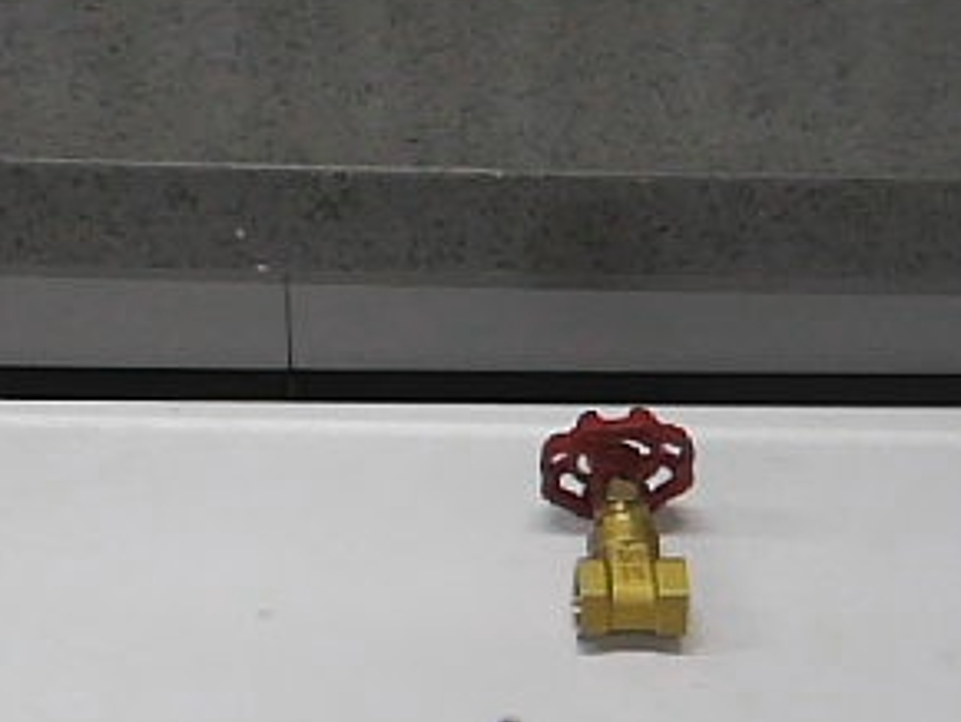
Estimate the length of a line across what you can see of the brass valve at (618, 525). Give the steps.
Real size ≈ 7.2 cm
Edges: (618, 418), (618, 634)
Size in the image = 634 − 418 = 216 px
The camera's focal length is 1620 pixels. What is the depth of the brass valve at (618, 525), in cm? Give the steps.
Distance = focal length × real size / size in the image = 1620 × 7.2 / 216 = 54.0 cm
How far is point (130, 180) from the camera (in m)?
0.541
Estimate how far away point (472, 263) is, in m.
0.563
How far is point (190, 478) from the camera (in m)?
0.566
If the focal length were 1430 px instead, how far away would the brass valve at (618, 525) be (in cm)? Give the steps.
Distance = focal length × real size / size in the image = 1430 × 7.2 / 216 = 47.7 cm
